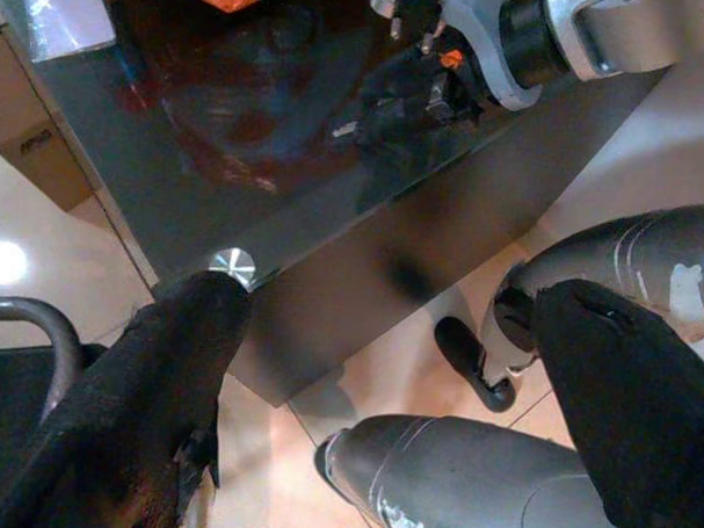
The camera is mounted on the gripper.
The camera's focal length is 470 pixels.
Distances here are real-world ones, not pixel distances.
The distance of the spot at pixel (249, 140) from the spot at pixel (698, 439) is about 29.8 cm.
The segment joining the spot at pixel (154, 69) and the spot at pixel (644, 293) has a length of 40.1 cm.
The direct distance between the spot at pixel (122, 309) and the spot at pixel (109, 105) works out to 60.5 cm.
